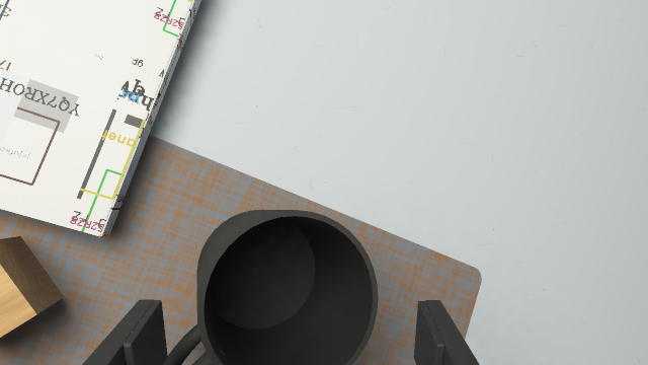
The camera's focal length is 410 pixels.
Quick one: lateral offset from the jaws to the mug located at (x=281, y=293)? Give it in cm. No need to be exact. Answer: About 2 cm to the left, I think.
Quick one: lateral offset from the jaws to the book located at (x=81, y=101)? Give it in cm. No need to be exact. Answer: About 14 cm to the left, I think.
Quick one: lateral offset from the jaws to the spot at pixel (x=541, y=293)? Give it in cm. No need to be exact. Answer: About 21 cm to the right, I think.
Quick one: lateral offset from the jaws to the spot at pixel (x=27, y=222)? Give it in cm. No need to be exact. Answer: About 18 cm to the left, I think.
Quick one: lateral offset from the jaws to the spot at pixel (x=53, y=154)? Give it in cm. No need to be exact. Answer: About 15 cm to the left, I think.
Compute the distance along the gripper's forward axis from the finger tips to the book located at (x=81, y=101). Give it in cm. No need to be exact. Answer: Roughly 13 cm ahead of the tips.
